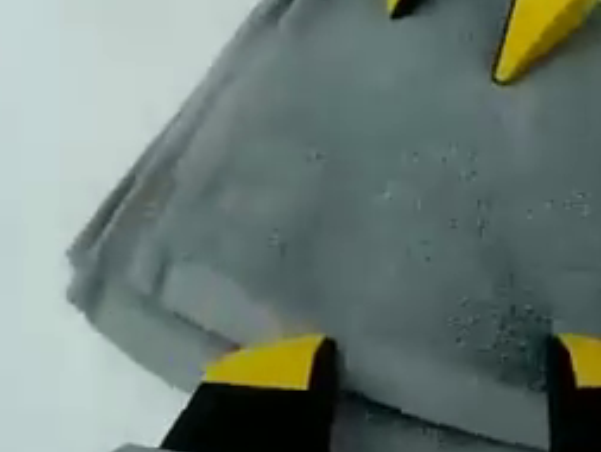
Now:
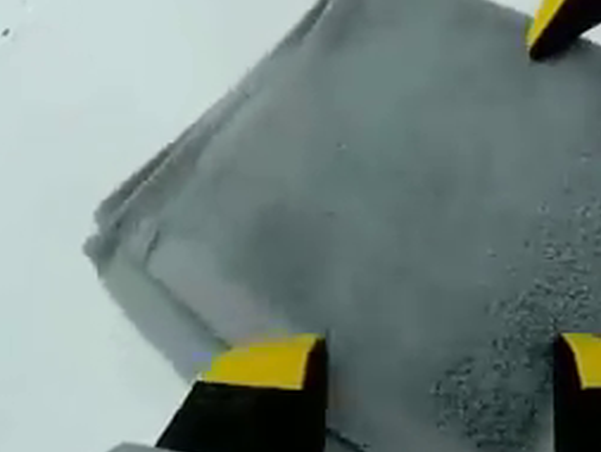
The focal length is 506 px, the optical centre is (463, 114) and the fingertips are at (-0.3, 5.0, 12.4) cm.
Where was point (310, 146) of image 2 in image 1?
[296, 134]
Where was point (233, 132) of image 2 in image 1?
[204, 133]
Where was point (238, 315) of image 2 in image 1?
[240, 313]
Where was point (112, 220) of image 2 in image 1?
[93, 251]
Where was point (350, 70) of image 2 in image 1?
[322, 49]
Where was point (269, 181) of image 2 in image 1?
[259, 178]
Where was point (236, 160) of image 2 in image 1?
[214, 162]
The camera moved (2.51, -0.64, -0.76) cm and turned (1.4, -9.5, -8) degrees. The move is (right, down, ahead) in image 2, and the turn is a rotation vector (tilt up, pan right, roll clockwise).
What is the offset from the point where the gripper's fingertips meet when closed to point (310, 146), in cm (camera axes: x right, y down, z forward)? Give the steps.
Match in image 1: (296, 134)
Lens distortion: small
Without the rotation = (296, 134) rotated by (-1.4, 9.5, 8) degrees = (383, 129)
Shift in x = 383 − 310 = 73 px
Pixels from centre = 383 − 463 = -80 px
Depth = (focal length × move right − pixels from centre × move ahead) / shift = (506 × 2.51 − (-80) × (-0.76)) / 73 = (1270.06 − 60.8) / 73 = 1209.26 / 73 = 16.6 cm
Right of the camera ≈ -5.2 cm
Down from the camera ≈ 1.1 cm
Offset = (right, down, depth) − fingertips = (-5.2, 1.1, 16.6) − (-0.3, 5.0, 12.4) = (-4.9, -3.9, 4.2) cm
Is that point where the fingertips would close? no
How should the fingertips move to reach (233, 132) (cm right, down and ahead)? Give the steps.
Match in image 1: (204, 133)
Lens distortion: large, but it has little effect on this depth
Without the rotation = (204, 133) rotated by (-1.4, 9.5, 8) degrees = (301, 115)
Shift in x = 301 − 233 = 68 px
Pixels from centre = 301 − 463 = -162 px
Depth = (focal length × move right − pixels from centre × move ahead) / shift = (506 × 2.51 − (-162) × (-0.76)) / 68 = (1270.06 − 123.12) / 68 = 1146.94 / 68 = 16.9 cm
Right of the camera ≈ -8.3 cm
Down from the camera ≈ 0.6 cm
Offset = (right, down, depth) − fingertips = (-8.3, 0.6, 16.9) − (-0.3, 5.0, 12.4) = (-8.0, -4.4, 4.5) cm
Is that point where the fingertips would close? no
